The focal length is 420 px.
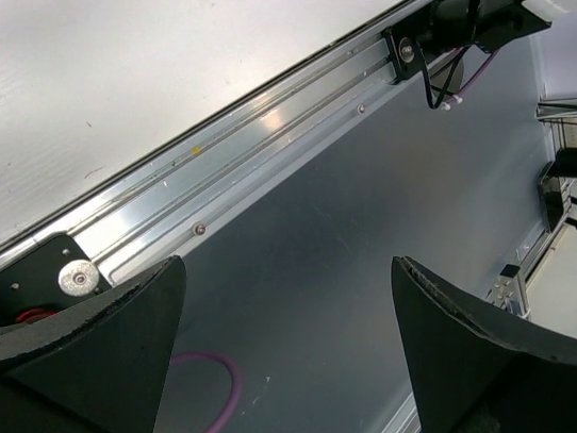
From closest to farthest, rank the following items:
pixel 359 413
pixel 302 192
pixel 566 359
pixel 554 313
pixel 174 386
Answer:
pixel 566 359
pixel 174 386
pixel 302 192
pixel 359 413
pixel 554 313

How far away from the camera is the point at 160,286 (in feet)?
0.41

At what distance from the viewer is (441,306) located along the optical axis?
0.10 metres

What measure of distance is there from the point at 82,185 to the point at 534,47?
78.1 centimetres

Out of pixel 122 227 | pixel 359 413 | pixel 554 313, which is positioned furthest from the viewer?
pixel 554 313

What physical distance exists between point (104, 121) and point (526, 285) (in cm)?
81.3

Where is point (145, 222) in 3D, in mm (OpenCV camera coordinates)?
(-123, 5, 365)

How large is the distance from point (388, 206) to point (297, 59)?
22.8 cm

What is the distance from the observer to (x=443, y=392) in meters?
0.10

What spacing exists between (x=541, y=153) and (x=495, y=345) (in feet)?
2.89

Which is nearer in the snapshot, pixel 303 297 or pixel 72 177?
pixel 72 177

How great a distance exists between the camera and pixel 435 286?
0.356 feet

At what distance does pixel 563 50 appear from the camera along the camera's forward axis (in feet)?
2.38

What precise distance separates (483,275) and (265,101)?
1.749 ft

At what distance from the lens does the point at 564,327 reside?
93.84 inches

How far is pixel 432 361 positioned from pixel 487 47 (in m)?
0.49

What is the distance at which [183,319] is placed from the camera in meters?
0.40

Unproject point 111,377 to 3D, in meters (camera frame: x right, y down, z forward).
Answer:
(-0.040, 0.036, 0.094)

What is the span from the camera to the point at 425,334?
109 mm

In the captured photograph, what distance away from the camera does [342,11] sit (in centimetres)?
46.1

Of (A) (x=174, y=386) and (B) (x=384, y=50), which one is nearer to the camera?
(A) (x=174, y=386)

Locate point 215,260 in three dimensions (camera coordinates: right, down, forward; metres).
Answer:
(-0.071, 0.042, 0.410)

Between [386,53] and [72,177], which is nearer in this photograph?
[72,177]
